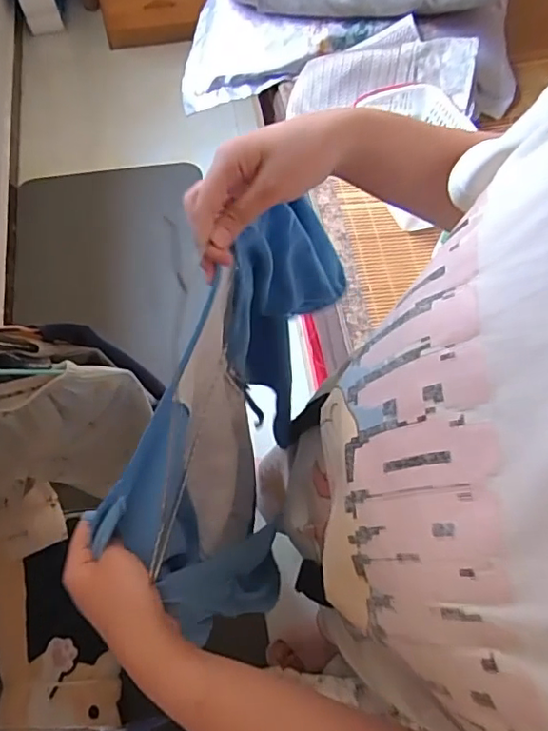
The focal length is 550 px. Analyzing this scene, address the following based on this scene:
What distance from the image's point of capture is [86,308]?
61.80 inches

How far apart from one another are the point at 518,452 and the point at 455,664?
0.094 meters

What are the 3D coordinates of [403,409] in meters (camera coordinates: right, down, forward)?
(0.066, 0.022, 0.303)

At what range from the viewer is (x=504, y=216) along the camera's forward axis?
28.3 centimetres

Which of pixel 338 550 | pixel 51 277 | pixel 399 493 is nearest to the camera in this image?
pixel 399 493

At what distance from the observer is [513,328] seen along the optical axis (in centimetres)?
26.7

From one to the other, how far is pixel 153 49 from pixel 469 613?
203.1cm

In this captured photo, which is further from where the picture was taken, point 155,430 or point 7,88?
point 7,88

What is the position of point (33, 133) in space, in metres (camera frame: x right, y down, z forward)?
(-0.764, -0.737, 1.634)

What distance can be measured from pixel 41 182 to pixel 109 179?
21.8 centimetres

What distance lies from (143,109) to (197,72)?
1.913 ft

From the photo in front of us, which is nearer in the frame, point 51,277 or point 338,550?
point 338,550

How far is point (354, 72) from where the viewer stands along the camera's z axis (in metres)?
1.148

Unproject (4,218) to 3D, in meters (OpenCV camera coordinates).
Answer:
(-0.822, -0.449, 1.562)

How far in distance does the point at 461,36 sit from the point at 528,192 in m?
1.069

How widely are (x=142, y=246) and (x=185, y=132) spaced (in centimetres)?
40.5

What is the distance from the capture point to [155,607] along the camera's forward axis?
38.6 cm

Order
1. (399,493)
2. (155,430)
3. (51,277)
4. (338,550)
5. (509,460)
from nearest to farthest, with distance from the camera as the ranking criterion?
1. (509,460)
2. (399,493)
3. (338,550)
4. (155,430)
5. (51,277)

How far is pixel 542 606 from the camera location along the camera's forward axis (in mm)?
224

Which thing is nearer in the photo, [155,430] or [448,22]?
[155,430]

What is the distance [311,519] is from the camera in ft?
1.648

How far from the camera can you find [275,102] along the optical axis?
124.6cm

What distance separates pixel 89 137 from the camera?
1.693m
